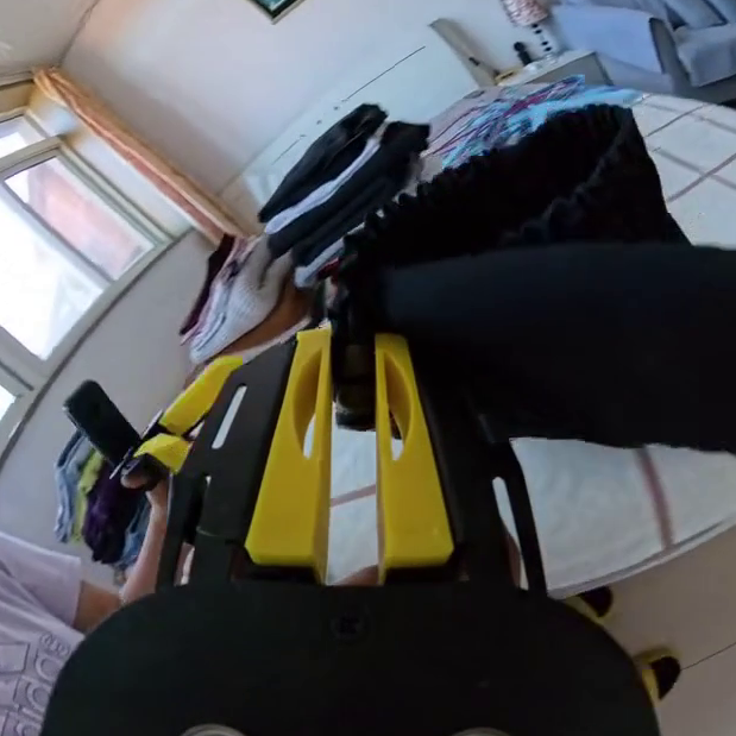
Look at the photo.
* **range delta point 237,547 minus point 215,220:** -71.8 inches.
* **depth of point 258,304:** 29.6 inches.
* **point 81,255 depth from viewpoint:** 53.9 inches.
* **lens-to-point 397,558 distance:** 2.3 inches.
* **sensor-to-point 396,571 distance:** 2.3 inches.
